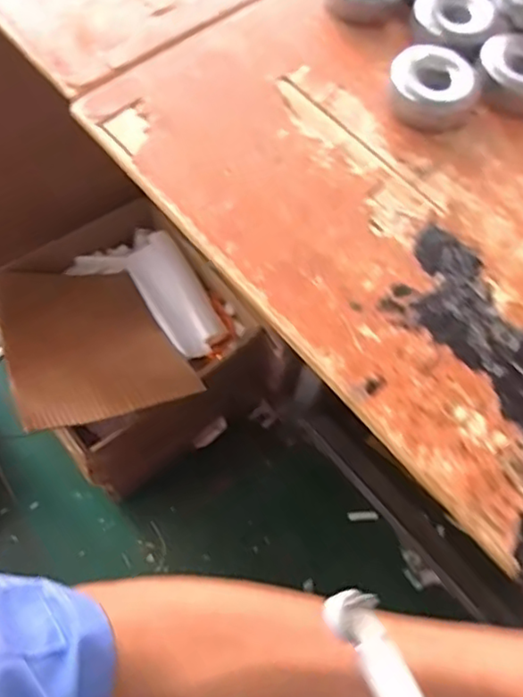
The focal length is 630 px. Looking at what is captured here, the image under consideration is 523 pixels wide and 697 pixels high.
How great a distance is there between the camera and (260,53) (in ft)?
1.834

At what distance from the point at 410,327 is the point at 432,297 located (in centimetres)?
3.0

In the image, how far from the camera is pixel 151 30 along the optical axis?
1.846 feet

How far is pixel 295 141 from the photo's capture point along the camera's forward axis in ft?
1.731

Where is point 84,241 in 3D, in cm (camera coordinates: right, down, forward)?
(-28.3, -17.1, 99.3)

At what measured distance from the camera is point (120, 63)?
1.797ft

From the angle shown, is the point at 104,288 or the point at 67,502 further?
the point at 67,502

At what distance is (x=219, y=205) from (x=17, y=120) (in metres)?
0.468

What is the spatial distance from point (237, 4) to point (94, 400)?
0.497m

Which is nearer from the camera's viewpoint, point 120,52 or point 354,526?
point 120,52

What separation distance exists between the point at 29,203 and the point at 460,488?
0.738 m

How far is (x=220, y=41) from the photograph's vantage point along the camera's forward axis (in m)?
0.567

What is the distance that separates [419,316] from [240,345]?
1.542ft

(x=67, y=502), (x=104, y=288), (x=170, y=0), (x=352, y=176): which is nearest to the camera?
(x=352, y=176)

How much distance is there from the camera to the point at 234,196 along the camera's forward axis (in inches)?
19.62

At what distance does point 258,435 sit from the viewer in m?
1.211

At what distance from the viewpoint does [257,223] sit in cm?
48.8

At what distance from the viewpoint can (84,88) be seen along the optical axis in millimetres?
533

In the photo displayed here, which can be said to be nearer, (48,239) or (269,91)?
(269,91)

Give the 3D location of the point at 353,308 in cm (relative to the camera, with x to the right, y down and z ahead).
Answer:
(6.9, -3.0, 46.9)

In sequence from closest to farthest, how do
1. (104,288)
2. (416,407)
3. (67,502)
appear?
1. (416,407)
2. (104,288)
3. (67,502)

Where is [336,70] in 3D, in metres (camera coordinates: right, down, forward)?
(0.069, -0.254, 0.560)

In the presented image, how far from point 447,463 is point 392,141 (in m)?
0.274
